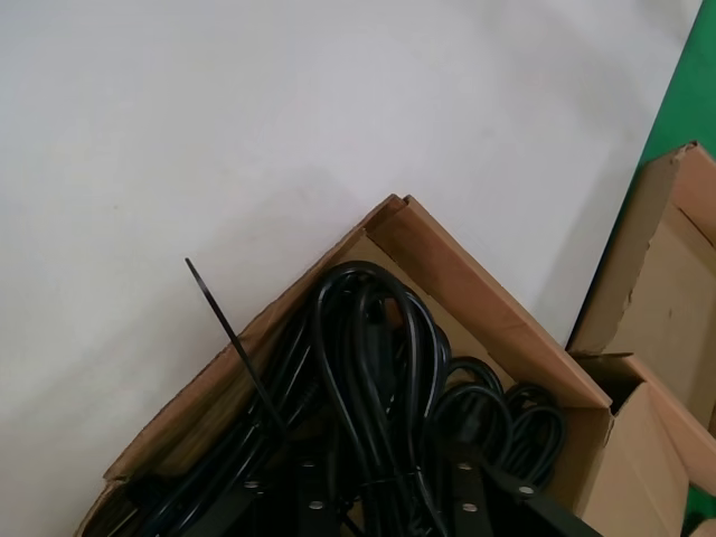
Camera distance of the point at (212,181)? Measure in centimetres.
Roughly 24.5 cm from the viewpoint.
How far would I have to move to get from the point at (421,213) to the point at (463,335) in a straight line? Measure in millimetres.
Roughly 99 mm.
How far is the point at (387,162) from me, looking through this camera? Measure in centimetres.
It's 29.9 cm away.
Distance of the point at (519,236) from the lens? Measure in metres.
Its depth is about 0.336 m.
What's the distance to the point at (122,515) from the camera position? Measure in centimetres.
Looks like 17.5 cm.
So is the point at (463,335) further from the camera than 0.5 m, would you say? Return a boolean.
False
